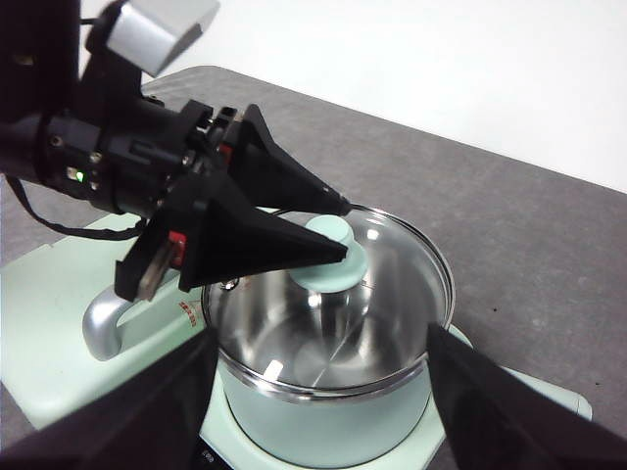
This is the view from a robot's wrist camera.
From where the camera sits, does the point at [599, 339] lie nearer than the point at [132, 402]? Yes or no?
Answer: no
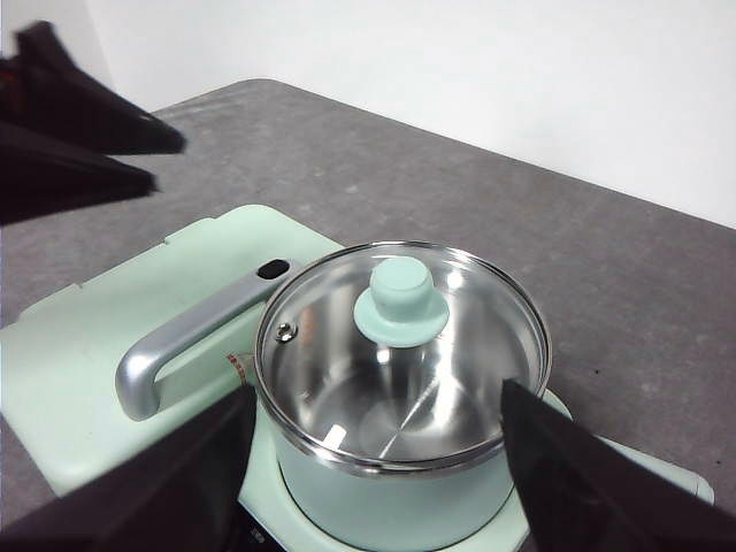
From where the camera sits, does the point at [541, 303] lie nearer than the point at [397, 331]? Yes or no?
Answer: no
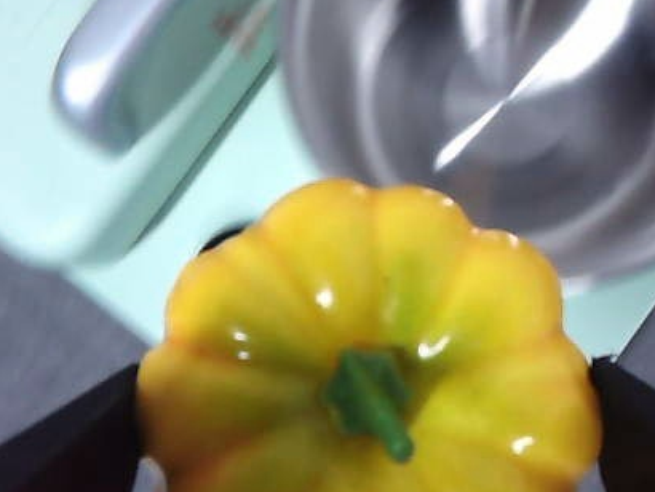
From where the camera sits, does the point at [146, 40] lie nearer than the point at [103, 294]? Yes or no?
Answer: yes
